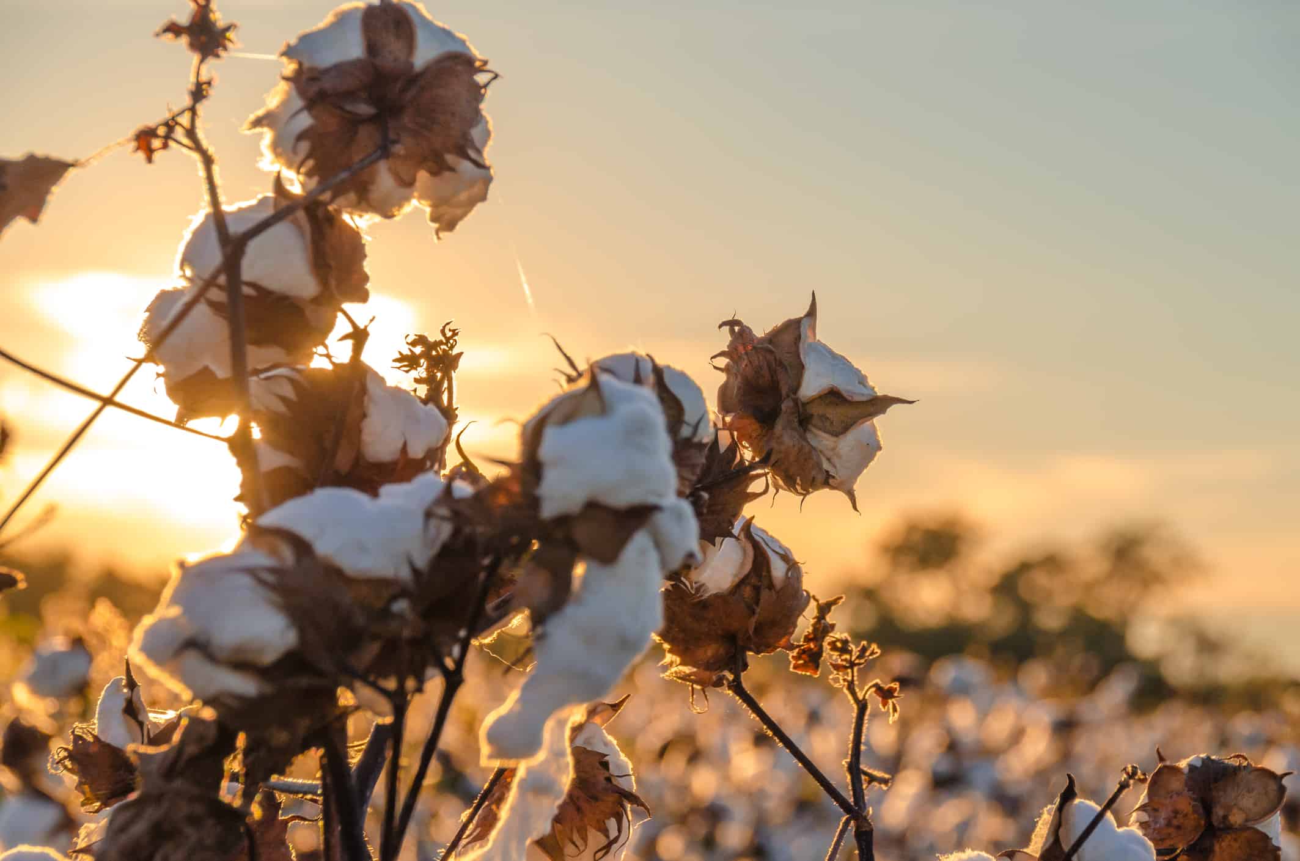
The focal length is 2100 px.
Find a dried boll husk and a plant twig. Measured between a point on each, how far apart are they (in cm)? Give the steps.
Dried boll husk: pixel (800, 406), depth ≈ 61.3 cm
Plant twig: pixel (789, 745), depth ≈ 61.0 cm
Difference in the image plane ≈ 9.9 cm
Depth difference = 61.3 − 61.0 = 0.3 cm
Straight-line distance = √(difference in the image plane² + depth difference²) = √(9.9² + 0.3²) = 9.9 cm
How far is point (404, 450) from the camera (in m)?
0.500
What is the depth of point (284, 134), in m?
0.484
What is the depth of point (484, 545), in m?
0.423
